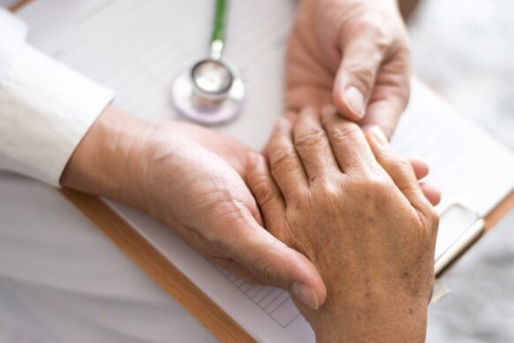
Please work out how wide the stethoscope chest piece at x=208, y=93 is. Give it in mm.

45 millimetres.

Quick one: depth of the stethoscope chest piece at x=208, y=93? Give it in mm.

561 millimetres.

